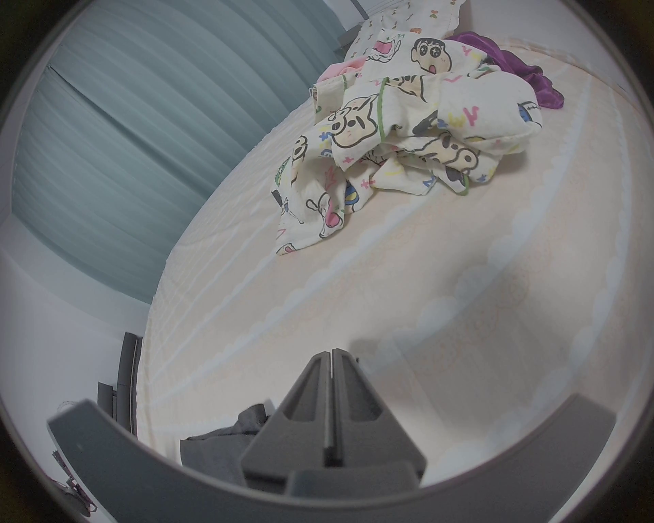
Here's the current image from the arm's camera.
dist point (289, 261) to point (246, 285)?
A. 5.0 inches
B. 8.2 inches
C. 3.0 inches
C
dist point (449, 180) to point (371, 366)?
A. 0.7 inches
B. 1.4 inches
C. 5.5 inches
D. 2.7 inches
C
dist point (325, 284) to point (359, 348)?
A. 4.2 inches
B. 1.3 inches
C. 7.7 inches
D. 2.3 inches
D
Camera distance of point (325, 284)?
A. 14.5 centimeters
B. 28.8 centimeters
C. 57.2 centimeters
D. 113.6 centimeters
A
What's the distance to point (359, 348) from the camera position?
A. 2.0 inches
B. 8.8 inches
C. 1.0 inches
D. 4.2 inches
D
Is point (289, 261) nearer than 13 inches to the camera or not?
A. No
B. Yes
B
